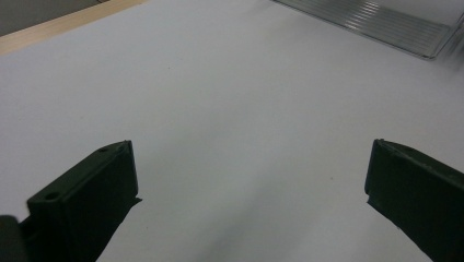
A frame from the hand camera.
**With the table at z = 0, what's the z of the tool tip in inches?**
about 2.9 inches

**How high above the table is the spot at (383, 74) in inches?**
about 0.0 inches

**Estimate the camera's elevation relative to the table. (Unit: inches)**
about 6.6 inches

